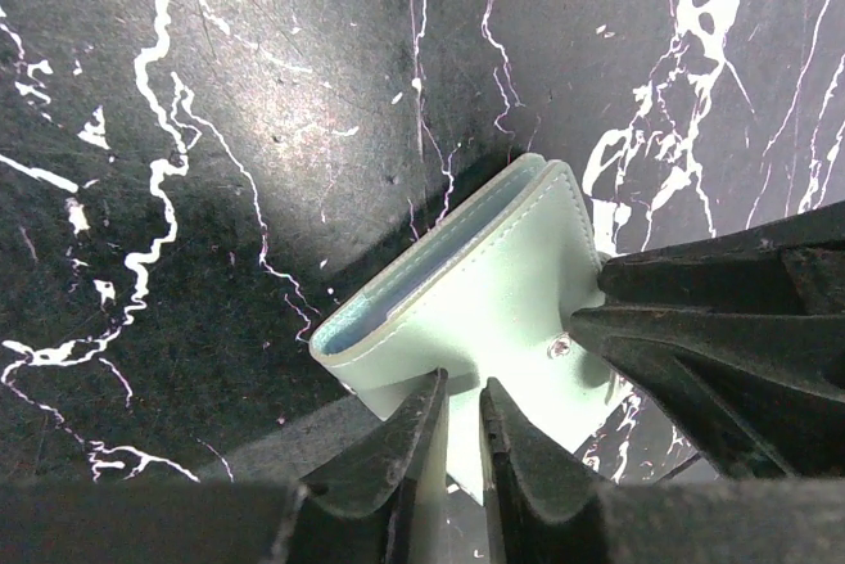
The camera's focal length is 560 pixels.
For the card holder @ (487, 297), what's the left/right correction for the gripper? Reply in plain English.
Laterally, the card holder @ (487, 297) lies away from the gripper tips by 0.7 centimetres to the right.

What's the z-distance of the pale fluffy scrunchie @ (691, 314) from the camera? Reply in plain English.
There isn't a pale fluffy scrunchie in this view.

